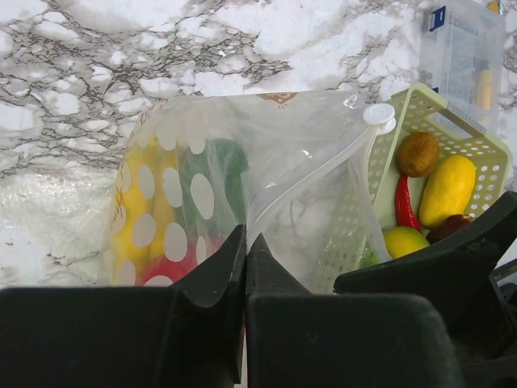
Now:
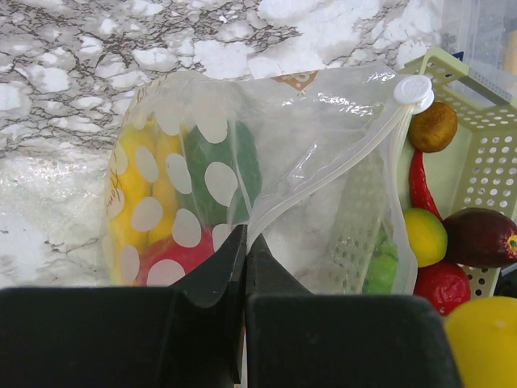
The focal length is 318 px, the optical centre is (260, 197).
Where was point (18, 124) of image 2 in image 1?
[30, 144]
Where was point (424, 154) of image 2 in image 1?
[409, 178]
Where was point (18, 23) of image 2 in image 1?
[37, 53]
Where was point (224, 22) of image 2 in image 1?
[223, 56]
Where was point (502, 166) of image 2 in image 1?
[479, 192]
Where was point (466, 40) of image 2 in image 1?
[440, 77]
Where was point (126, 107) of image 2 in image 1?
[130, 129]
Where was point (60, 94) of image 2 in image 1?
[70, 117]
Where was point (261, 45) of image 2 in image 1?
[256, 77]
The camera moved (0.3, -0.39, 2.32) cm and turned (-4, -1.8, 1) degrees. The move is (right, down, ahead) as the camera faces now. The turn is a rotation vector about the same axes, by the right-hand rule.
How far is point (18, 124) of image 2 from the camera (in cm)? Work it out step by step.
Same point in image 1: (30, 144)
Lens distortion: small
Corrected for the turn = (30, 144) rotated by (4, 1.8, -1) degrees = (41, 126)
Shift in x = 41 - 18 = 23 px
Pixels from centre = 41 - 260 = -219 px
Depth = (focal length * move right - pixels from centre * move ahead) / shift = (318 * 0.3 - (-219) * 2.32) / 23 = (95.4 - (-508.08)) / 23 = 603.48 / 23 = 26.2 cm
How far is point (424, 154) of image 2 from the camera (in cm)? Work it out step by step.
Same point in image 1: (409, 178)
Lens distortion: small
Corrected for the turn = (409, 178) rotated by (4, 1.8, -1) degrees = (422, 152)
Shift in x = 422 - 424 = -2 px, too small to triangulate
Depth ≈ 43.6 cm
